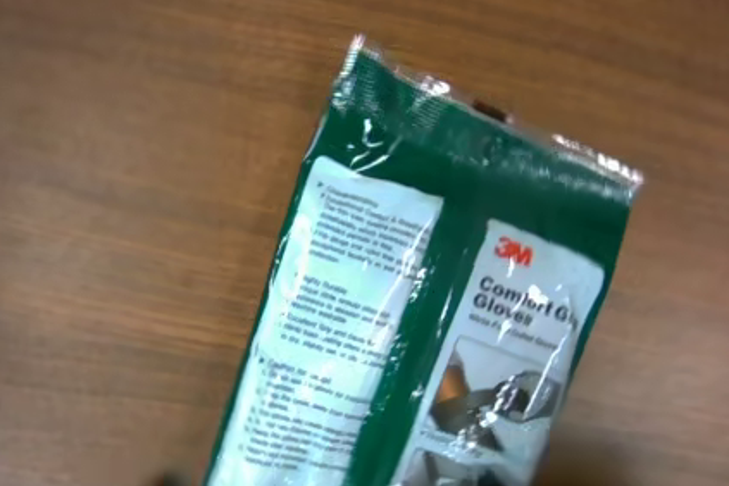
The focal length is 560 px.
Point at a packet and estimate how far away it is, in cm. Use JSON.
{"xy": [457, 219], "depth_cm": 21.5}
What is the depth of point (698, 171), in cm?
24.7
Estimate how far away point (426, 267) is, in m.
0.21
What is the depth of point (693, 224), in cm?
24.8
